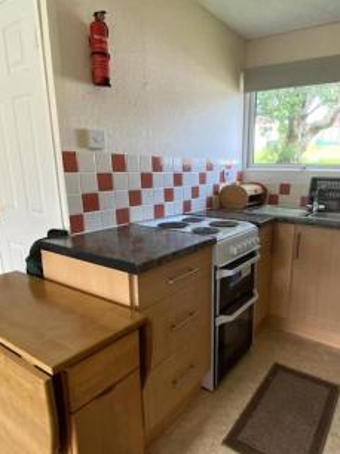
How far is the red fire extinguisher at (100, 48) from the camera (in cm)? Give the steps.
Opposite edges: (97, 10), (101, 86)
True size: about 37.6 cm
Size in the image = sqrt((101 - 97)^2 + (86 - 10)^2) = 76 px
Focal length: about 300 px
Distance from the camera = focal length * true size / size in the image = 300 * 37.6 / 76 = 148.4 cm
